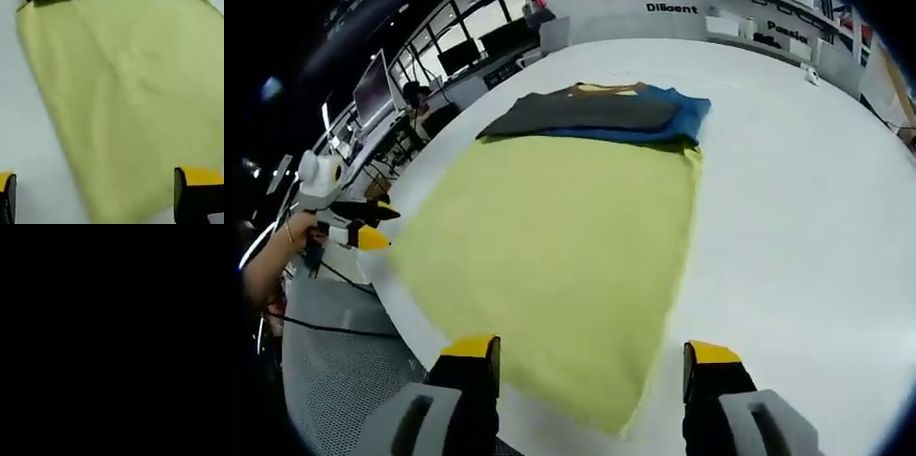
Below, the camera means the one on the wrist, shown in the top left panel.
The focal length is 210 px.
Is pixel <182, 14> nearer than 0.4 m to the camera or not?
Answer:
Yep
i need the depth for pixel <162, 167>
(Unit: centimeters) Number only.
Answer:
16.5
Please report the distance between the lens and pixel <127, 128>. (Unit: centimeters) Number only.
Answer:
17.2
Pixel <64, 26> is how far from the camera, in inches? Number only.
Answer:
8.0
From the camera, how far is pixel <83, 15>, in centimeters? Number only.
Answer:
22.0
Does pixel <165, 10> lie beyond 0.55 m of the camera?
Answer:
Nope
